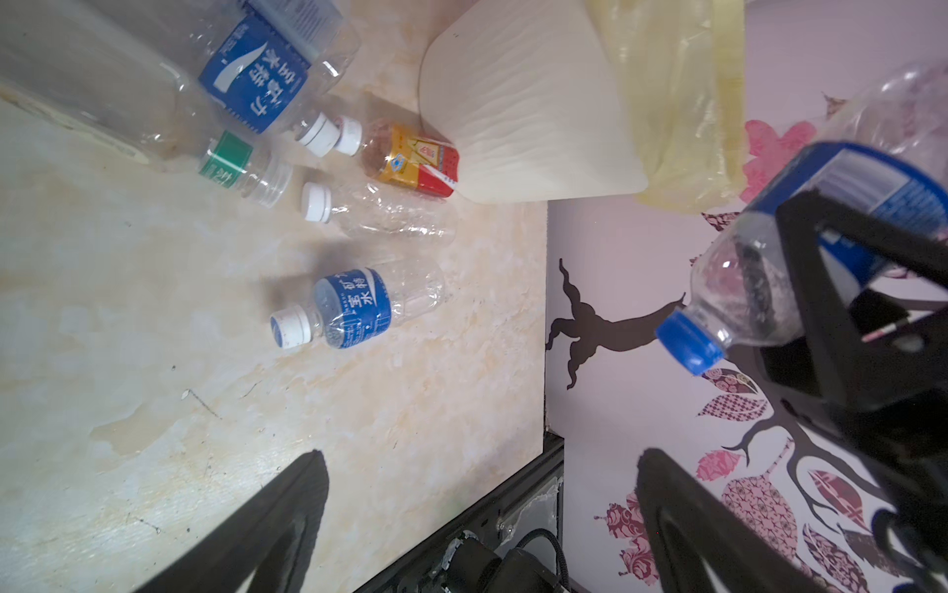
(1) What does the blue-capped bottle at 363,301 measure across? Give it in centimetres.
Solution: 6.0 cm
